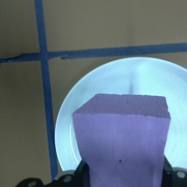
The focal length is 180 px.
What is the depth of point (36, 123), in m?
0.231
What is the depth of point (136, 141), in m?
0.114
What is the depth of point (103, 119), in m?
0.114
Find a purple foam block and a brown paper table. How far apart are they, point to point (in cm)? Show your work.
Purple foam block: pixel (123, 136), depth ≈ 11.5 cm
Brown paper table: pixel (14, 117), depth ≈ 23.4 cm
Difference in the image plane ≈ 13.3 cm
Depth difference = 23.4 - 11.5 = 11.9 cm
Total distance = √(difference in the image plane² + depth difference²) = √(13.3² + 11.9²) = 17.8 cm
